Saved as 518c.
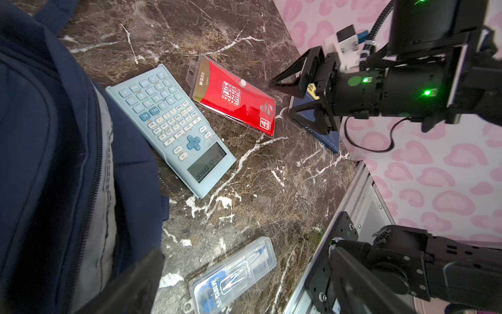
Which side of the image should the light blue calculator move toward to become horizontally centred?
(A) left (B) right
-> B
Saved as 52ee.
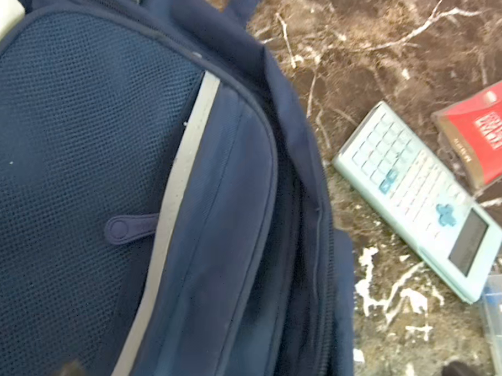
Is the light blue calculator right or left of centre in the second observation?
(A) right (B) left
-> A
